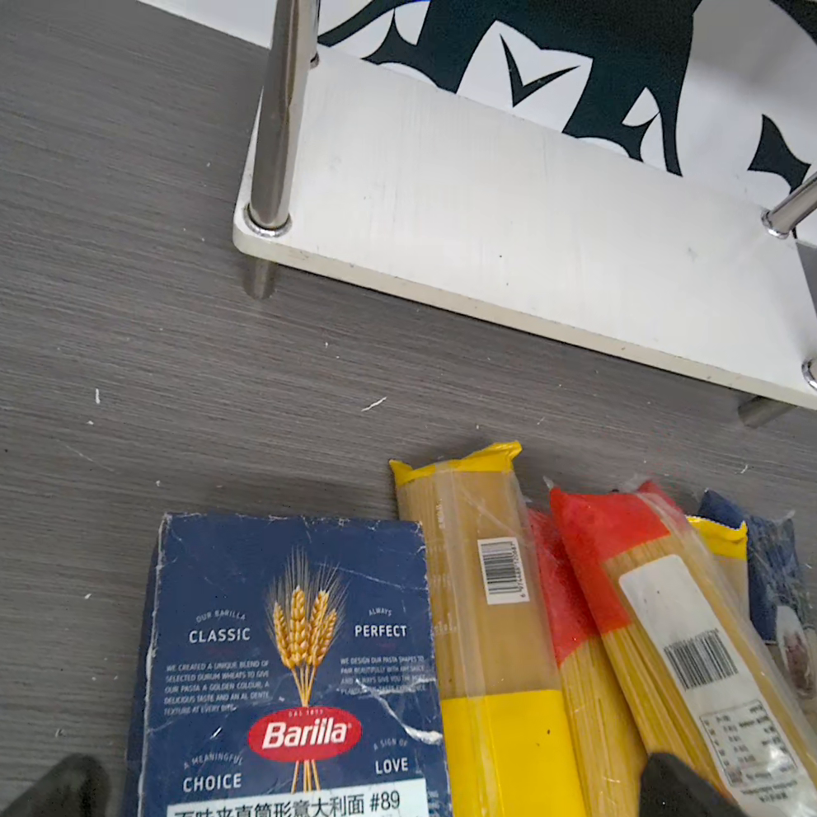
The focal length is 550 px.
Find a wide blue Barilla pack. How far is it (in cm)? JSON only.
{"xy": [295, 727], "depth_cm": 24.6}
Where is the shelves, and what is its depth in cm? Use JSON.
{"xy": [537, 221], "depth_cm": 44.1}
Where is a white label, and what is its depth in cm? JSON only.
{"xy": [683, 636], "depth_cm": 28.9}
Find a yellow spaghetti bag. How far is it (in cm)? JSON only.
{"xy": [504, 687], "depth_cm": 30.1}
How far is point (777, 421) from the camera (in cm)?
53.9
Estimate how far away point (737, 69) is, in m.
0.554
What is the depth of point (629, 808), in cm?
28.8
